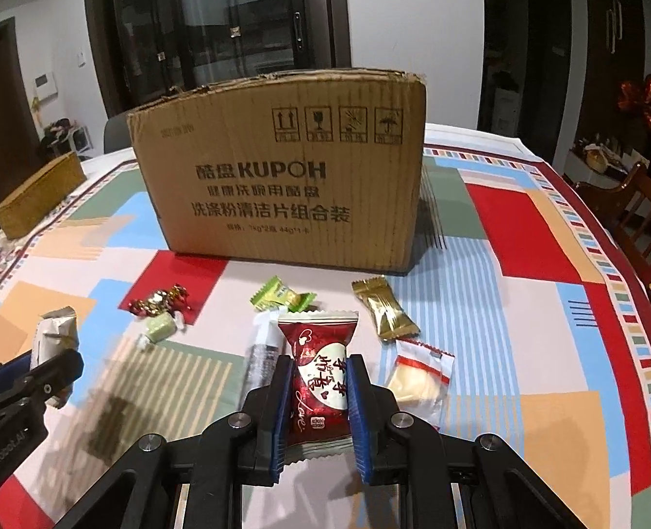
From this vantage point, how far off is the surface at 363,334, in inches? 8.0in.
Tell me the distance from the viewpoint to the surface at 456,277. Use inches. 9.4in.
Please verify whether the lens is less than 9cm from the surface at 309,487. Nope.
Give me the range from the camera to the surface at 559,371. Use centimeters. 16.1cm.
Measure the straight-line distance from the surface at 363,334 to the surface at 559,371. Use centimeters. 15.6cm.
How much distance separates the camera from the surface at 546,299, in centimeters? 21.2cm.
